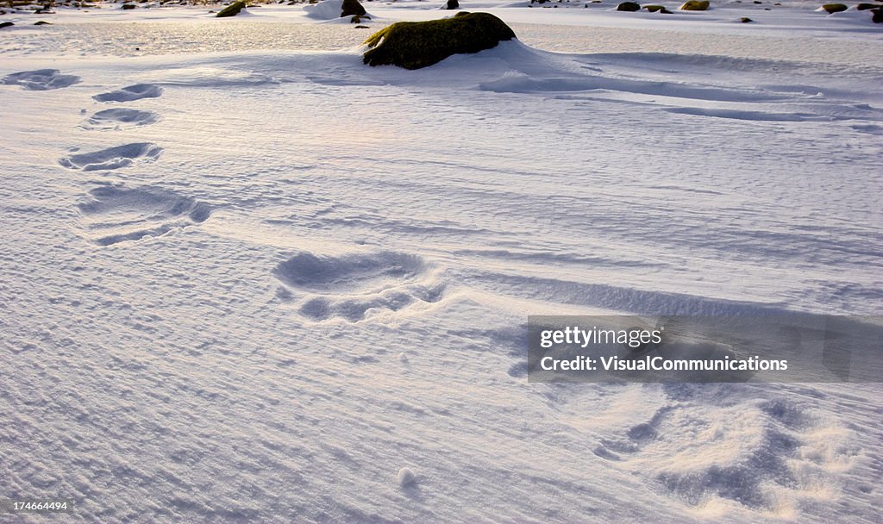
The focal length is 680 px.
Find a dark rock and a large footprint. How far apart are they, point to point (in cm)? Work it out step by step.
Dark rock: pixel (435, 40), depth ≈ 304.5 cm
Large footprint: pixel (357, 283), depth ≈ 120.6 cm
Gap across the image ≈ 103.4 cm
Depth gap = 304.5 - 120.6 = 183.9 cm
Distance = √(gap across the image² + depth gap²) = √(103.4² + 183.9²) = 211.0 cm
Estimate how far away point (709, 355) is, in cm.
104.7
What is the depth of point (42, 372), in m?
0.981
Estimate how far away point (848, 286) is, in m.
1.163
